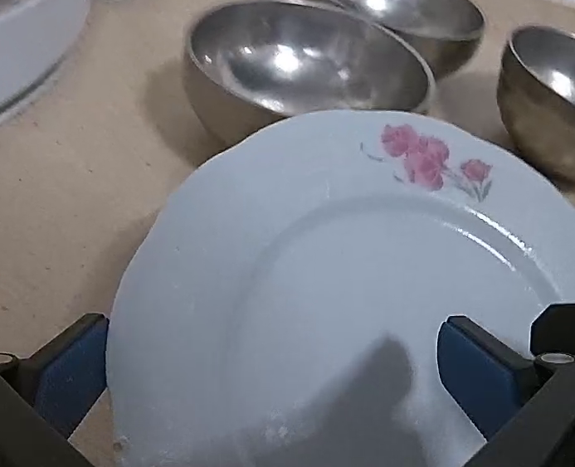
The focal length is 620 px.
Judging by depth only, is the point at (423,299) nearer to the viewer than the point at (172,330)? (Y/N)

N

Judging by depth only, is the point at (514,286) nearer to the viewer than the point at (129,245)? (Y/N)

Y

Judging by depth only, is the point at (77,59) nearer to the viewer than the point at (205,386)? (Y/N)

N

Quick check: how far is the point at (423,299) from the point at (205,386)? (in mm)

72

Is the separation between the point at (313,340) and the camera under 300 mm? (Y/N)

Y

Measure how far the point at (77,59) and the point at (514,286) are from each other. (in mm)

265

